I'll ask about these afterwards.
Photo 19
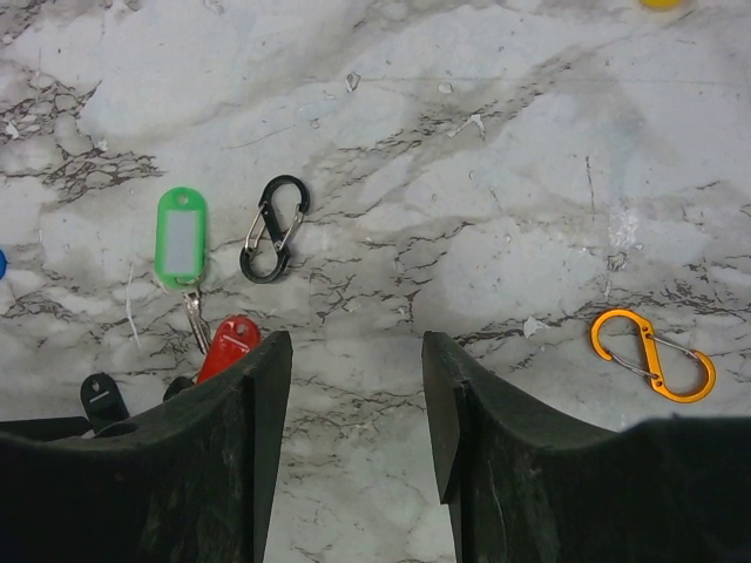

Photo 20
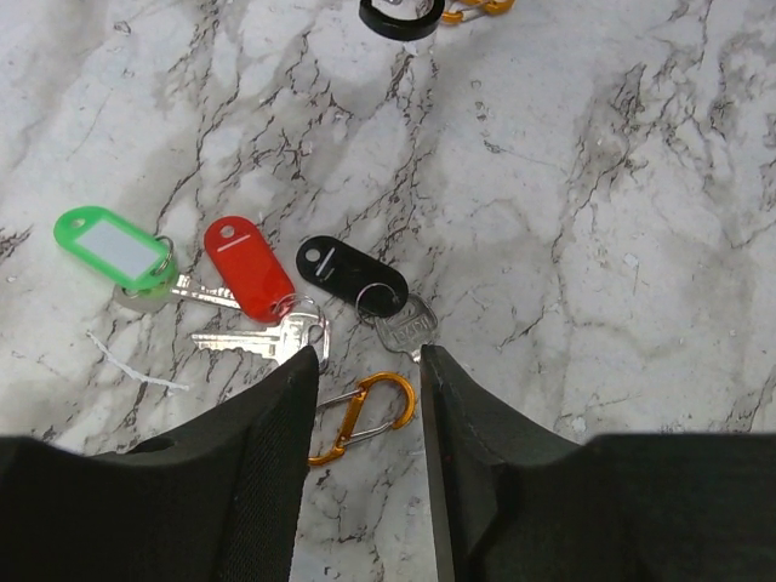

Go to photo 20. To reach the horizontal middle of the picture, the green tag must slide right.
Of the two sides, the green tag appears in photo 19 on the left.
